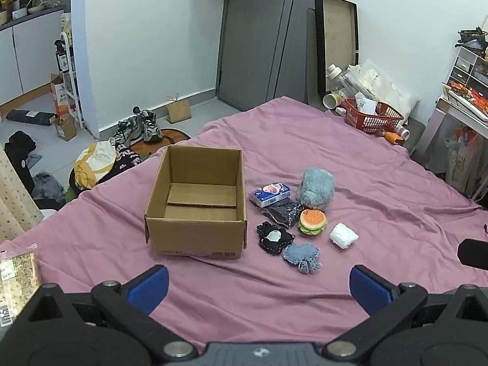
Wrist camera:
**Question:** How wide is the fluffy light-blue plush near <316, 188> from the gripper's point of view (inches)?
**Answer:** 2.6 in

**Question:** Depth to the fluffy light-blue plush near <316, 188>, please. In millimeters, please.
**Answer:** 515 mm

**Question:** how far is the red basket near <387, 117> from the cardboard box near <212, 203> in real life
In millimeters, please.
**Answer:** 644 mm

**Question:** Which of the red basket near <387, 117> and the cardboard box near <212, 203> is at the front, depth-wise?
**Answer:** The cardboard box

